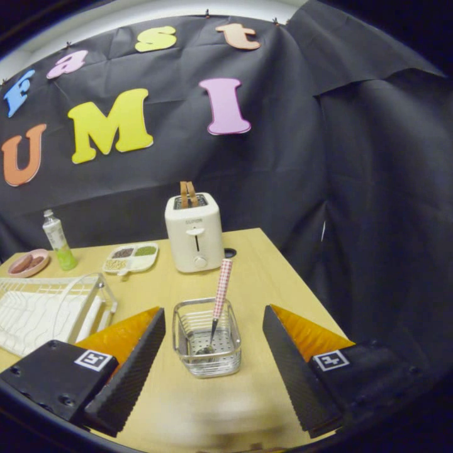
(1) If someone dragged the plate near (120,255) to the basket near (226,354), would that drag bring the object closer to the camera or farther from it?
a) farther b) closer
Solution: b)
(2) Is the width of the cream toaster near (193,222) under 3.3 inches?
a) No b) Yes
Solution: a)
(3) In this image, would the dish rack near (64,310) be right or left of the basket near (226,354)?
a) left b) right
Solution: a)
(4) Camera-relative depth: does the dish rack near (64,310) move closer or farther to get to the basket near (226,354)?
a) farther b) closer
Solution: b)
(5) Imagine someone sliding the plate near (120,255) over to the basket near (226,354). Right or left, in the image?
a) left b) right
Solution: b)
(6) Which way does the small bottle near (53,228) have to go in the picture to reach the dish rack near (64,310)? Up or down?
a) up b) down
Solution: b)
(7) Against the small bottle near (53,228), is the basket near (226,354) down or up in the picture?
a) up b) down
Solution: b)
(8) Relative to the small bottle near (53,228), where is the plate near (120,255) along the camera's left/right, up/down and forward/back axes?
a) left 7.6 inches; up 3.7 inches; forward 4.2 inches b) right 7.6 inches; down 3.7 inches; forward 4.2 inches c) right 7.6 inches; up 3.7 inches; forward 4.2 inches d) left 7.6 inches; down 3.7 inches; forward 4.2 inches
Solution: b)
